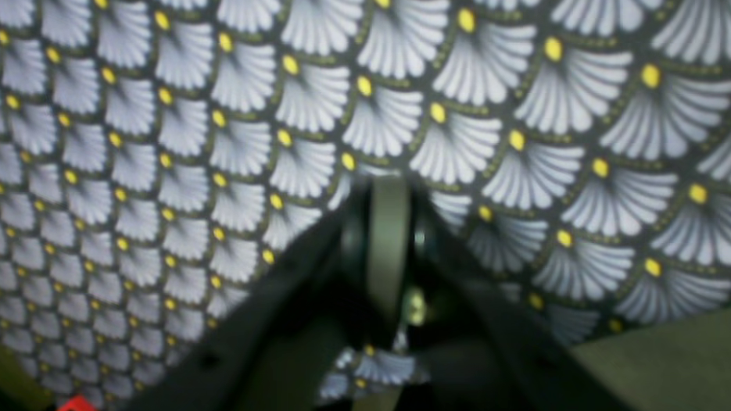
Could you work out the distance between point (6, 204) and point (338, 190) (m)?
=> 0.204 m
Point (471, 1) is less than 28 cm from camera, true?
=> yes
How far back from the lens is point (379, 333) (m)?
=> 0.101 m
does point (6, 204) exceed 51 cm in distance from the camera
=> no
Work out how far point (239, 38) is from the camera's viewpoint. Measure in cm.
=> 15.4 cm
